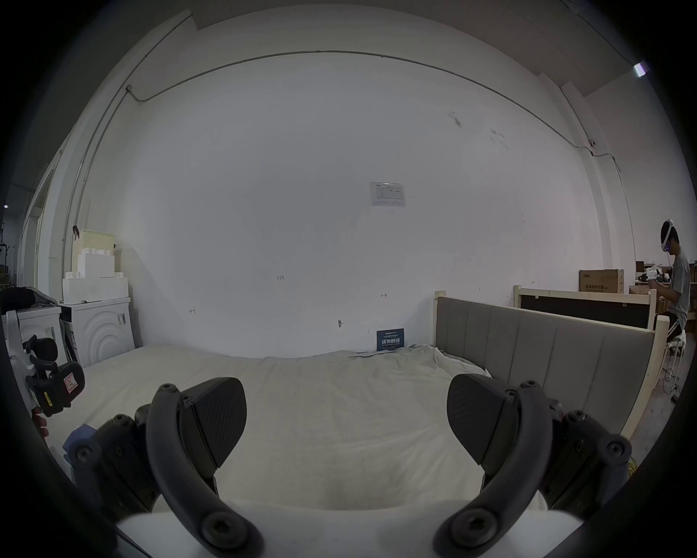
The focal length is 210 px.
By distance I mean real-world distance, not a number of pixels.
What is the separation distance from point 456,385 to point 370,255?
45.07 inches

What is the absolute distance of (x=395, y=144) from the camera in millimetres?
1222

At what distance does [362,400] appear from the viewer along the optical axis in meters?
0.644

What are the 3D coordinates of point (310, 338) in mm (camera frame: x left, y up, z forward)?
(224, -344, 1174)

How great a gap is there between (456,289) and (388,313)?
1.647ft

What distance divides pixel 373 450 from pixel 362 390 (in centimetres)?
31.3

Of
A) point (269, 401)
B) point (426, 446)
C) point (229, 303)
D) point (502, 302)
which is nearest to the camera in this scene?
point (426, 446)

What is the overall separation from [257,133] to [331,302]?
1.290 meters

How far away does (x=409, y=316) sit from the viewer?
1237 mm

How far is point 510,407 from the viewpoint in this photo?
0.047m

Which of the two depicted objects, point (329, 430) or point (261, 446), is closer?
point (261, 446)

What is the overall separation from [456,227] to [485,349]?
2.923 feet

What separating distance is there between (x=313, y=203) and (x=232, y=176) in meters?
0.601

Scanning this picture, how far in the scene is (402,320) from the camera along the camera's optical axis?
123.3cm

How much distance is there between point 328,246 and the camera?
1186 millimetres

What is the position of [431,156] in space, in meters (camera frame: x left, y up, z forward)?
(-0.599, 0.891, 1.250)

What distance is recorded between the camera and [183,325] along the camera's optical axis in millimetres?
1085

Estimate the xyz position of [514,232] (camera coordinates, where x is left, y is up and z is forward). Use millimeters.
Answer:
(-1388, 397, 1336)

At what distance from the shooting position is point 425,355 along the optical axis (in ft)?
3.241

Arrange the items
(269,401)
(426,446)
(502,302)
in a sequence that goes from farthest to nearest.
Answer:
(502,302)
(269,401)
(426,446)

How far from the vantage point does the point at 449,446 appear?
367 millimetres

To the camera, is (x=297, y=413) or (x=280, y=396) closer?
(x=297, y=413)

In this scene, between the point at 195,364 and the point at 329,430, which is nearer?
the point at 329,430
